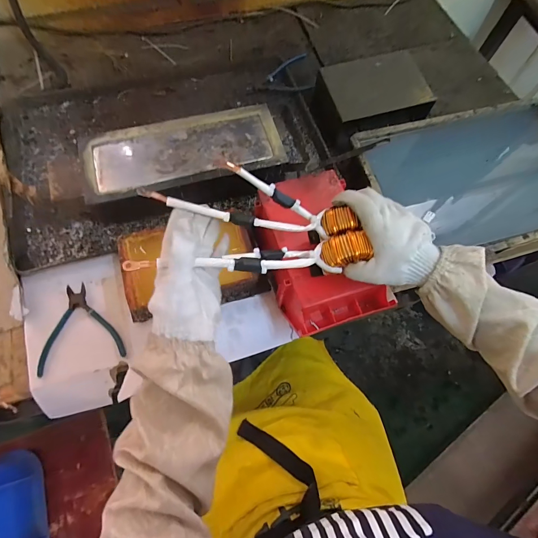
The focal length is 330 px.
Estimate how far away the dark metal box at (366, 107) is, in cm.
70.2
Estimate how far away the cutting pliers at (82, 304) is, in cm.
52.2
